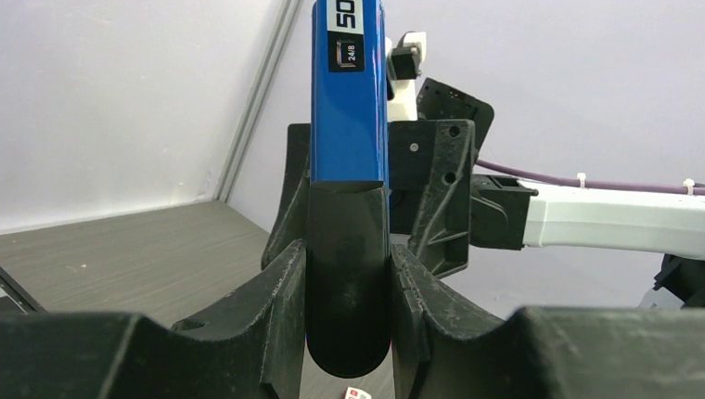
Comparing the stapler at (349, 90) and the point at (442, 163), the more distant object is the point at (442, 163).
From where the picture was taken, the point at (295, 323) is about 11 centimeters away.
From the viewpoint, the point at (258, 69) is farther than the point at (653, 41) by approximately 27 centimeters.
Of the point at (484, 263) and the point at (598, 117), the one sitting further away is the point at (484, 263).
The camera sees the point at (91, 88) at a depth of 60 centimeters.
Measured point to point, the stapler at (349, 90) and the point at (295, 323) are 8 centimeters apart.
